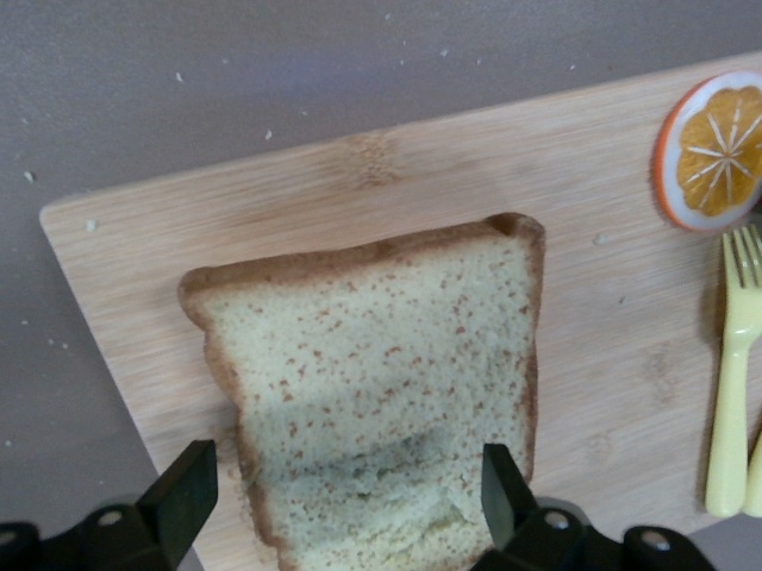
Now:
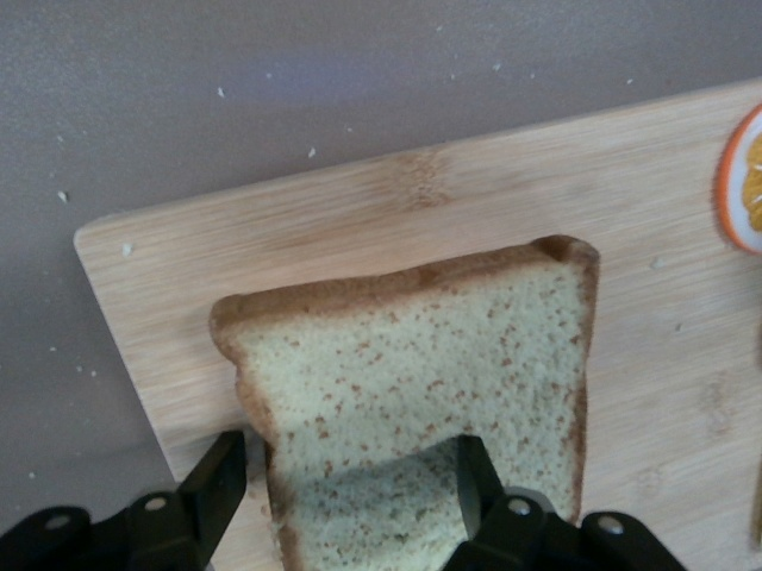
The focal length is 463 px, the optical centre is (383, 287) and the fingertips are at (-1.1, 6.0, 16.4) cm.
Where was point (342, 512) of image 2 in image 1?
[307, 471]
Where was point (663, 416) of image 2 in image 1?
[611, 385]
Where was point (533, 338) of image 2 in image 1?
[485, 308]
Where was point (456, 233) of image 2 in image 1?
[406, 210]
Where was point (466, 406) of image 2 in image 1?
[423, 371]
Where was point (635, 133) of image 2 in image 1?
[575, 116]
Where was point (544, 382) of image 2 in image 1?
[496, 349]
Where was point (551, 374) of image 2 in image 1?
[503, 342]
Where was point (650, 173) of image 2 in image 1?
[590, 153]
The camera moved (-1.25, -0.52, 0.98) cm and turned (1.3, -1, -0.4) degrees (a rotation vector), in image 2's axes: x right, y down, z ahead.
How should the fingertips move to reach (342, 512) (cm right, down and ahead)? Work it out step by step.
Same point in image 1: (307, 471)
Lens distortion: small
Without the rotation = (307, 471) rotated by (-1.3, 1, 0.4) degrees = (313, 482)
Disparity in y = 482 - 512 = -30 px
Pixels from centre = 482 - 287 = 195 px
Depth = (focal length * move down - pixels from centre * move ahead) / disparity = (463 * (-0.52) - 195 * 0.98) / (-30) = (-240.76 - 191.1) / (-30) = -431.86 / (-30) = 14.4 cm
Right of the camera = (x - centre x) * depth / focal length = (342 - 383) * 14.4 / 463 = -1.3 cm
Down from the camera = (y - centre y) * depth / focal length = (512 - 287) * 14.4 / 463 = 7.0 cm
From the fingertips = (right, down, depth) - fingertips = (-1.3, 7.0, 14.4) - (-1.1, 6.0, 16.4) = (-0.2, 1.0, -2.0) cm
Would closing now pinch that exact spot? yes
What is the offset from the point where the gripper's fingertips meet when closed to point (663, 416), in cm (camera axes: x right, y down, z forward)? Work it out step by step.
Same point in image 1: (611, 385)
Lens distortion: small
Without the rotation = (611, 385) rotated by (-1.3, 1, 0.4) degrees = (622, 399)
Disparity in x = 622 - 663 = -41 px
Pixels from centre = 622 - 383 = 239 px
Depth = (focal length * move right - pixels from centre * move ahead) / disparity = (463 * (-1.25) - 239 * 0.98) / (-41) = (-578.75 - 234.22) / (-41) = -812.97 / (-41) = 19.8 cm
Right of the camera ≈ 12.1 cm
Down from the camera ≈ 5.6 cm
From the fingertips = (right, down, depth) - fingertips = (12.1, 5.6, 19.8) - (-1.1, 6.0, 16.4) = (13.2, -0.4, 3.4) cm
Would closing now pinch that exact spot? no
